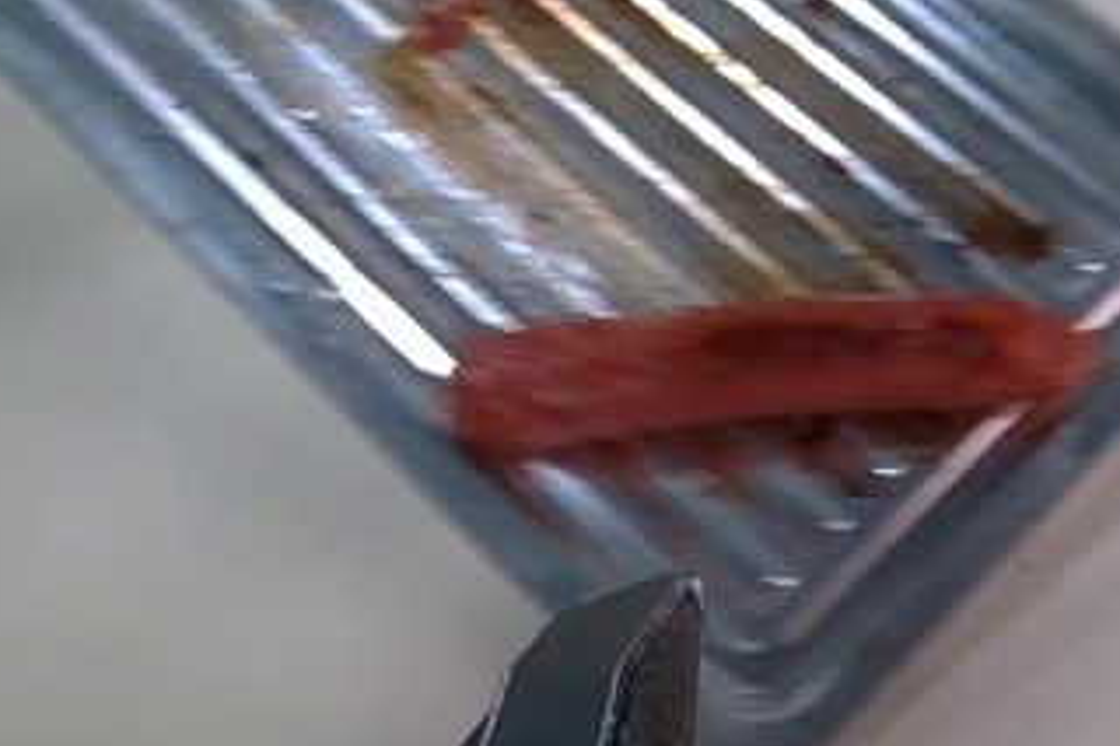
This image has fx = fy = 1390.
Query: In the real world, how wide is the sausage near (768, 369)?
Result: 0.020 m
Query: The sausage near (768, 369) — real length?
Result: 0.110 m
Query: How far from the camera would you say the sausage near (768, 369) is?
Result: 0.229 m
